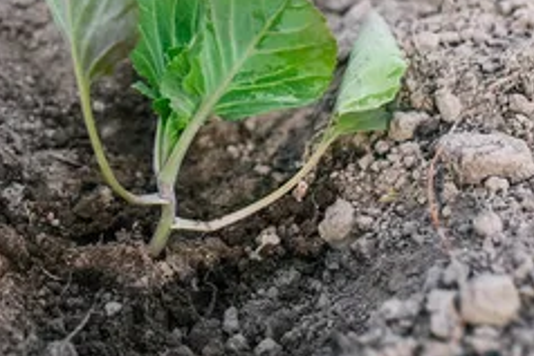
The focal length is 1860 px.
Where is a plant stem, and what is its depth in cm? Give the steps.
Location: (268, 198)
Endpoints: (158, 231), (337, 135)
Apparent span = √((337 − 158)² + (231 − 135)²) = 203 px
True span ≈ 7.1 cm
Depth = focal length × true span ÷ apparent span = 1860 × 7.1 ÷ 203 = 65.1 cm
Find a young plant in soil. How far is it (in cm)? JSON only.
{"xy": [205, 57], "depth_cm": 62.9}
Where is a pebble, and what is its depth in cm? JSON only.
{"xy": [485, 157], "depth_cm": 63.4}
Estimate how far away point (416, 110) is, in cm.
66.7
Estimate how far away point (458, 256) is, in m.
0.604
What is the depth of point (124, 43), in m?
0.663
